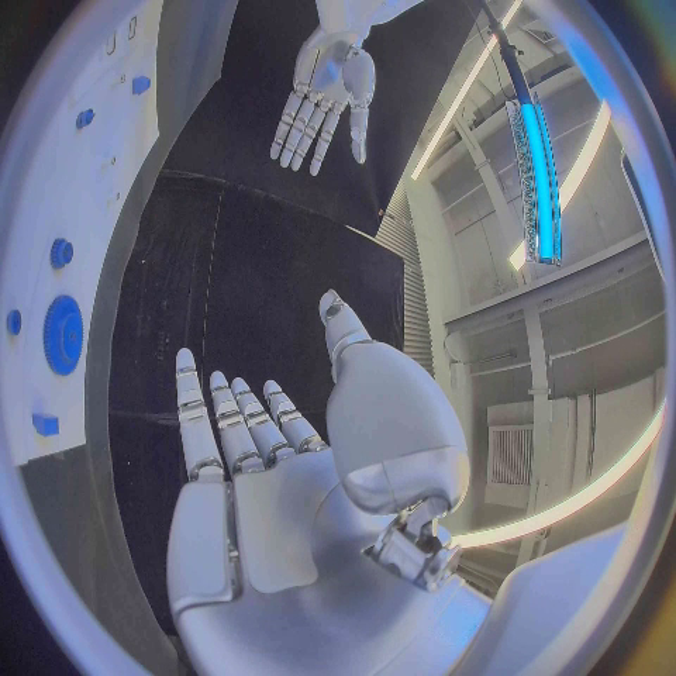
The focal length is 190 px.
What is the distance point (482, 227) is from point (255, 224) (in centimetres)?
272.9

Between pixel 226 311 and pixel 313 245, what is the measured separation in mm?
405

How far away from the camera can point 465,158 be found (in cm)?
172.1

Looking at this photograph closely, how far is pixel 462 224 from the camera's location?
82.96 inches

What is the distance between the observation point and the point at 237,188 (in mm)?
618

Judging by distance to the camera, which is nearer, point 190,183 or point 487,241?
point 190,183

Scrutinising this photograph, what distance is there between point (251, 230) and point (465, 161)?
2.810 m

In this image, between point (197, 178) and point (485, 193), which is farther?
point (485, 193)

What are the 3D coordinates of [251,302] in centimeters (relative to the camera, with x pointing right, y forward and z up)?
(-27.0, 60.5, 9.5)

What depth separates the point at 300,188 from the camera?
2.422 feet

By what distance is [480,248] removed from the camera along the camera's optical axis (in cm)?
192.4

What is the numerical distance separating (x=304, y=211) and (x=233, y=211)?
30.2 cm

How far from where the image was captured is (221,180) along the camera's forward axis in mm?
584

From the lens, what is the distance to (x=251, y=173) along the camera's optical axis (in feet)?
2.051

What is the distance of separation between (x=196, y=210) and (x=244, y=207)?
18.5 cm

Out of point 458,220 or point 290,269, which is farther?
point 458,220

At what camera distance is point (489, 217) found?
1805 mm

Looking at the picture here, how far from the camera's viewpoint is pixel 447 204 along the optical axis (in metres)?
2.154

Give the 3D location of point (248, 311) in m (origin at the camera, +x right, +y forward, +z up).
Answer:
(-0.276, 0.597, 0.067)

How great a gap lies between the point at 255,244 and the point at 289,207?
0.694ft

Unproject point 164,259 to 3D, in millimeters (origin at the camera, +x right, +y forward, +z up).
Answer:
(-560, 471, 207)
